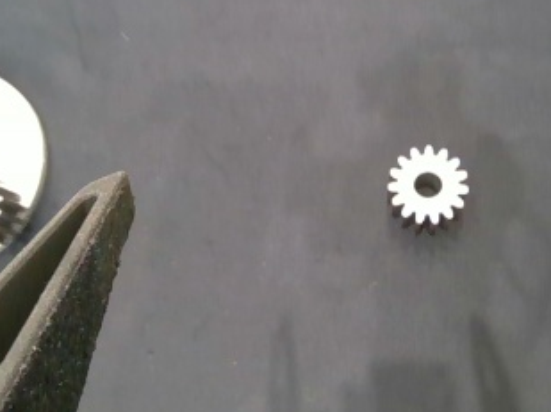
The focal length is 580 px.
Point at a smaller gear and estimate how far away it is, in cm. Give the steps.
Location: (427, 186)
Opposite edges: (395, 209), (459, 167)
Apparent size = √((459 − 395)² + (209 − 167)²) = 77 px
Physical size ≈ 4.1 cm
Distance = focal length × physical size / apparent size = 580 × 4.1 / 77 = 30.9 cm
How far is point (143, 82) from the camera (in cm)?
36.9
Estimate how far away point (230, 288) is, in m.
0.333
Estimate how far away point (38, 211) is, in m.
0.359
